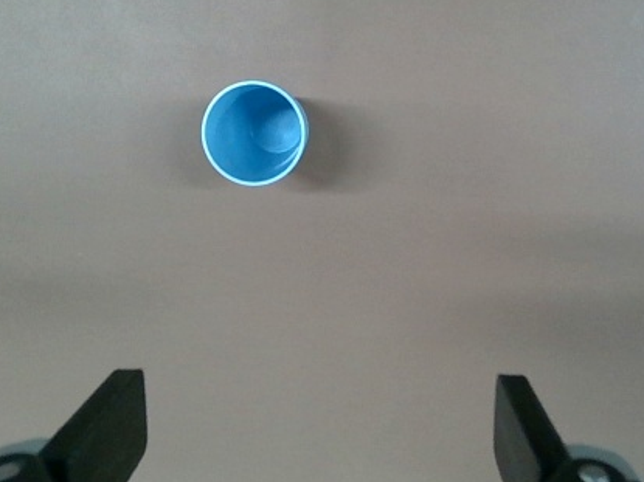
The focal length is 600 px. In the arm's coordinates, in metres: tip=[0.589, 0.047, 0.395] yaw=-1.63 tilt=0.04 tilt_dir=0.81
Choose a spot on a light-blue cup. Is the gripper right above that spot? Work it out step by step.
Light-blue cup: pixel (256, 130)
Going straight down, the gripper lands at: (363, 194)
Error right in the picture ≈ -0.098 m
Error up in the picture ≈ 0.060 m
Picture right, in the arm's axes = (cos(yaw), sin(yaw)) = (cos(-1.63), sin(-1.63)) = (-0.059, -0.998)
Picture up, in the arm's axes = (-sin(yaw), cos(yaw)) = (0.998, -0.059)
Move = error right · picture right + error up · picture up = -0.098 · (-0.059, -0.998) + 0.060 · (0.998, -0.059) = (0.066, 0.094) m
New position = tip + move = (0.589, 0.047) + (0.066, 0.094) = (0.655, 0.141) m
Distance to move = √(0.066² + 0.094²) = 0.115 m
Lined up (within 0.02 m)? 0.115 ≥ 0.02, so no
